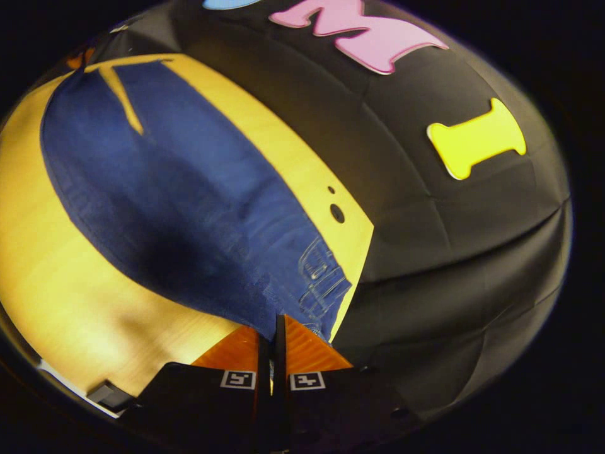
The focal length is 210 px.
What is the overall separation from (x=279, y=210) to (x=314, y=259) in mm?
107

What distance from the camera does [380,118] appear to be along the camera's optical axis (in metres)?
0.345

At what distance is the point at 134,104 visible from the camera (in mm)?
196

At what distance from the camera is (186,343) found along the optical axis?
0.462 feet

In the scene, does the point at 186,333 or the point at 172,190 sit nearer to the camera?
the point at 186,333

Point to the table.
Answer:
[55, 284]

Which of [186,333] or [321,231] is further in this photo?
[321,231]

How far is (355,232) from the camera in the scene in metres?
0.502

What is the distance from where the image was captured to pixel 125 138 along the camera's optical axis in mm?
169

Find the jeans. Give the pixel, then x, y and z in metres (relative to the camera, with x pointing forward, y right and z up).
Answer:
[168, 189], at (0.196, -0.156, 0.053)

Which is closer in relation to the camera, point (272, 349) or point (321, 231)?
point (272, 349)

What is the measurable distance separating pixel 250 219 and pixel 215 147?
154 millimetres

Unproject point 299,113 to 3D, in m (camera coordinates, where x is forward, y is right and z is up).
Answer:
(0.439, 0.004, 0.329)

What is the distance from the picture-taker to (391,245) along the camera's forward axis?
57.8 centimetres

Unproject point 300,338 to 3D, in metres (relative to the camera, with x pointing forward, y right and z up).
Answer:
(0.097, 0.002, -0.070)

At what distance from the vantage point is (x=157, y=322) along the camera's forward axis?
132mm

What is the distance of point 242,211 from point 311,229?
0.134m

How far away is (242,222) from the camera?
255 mm

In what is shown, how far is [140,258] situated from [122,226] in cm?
4.4
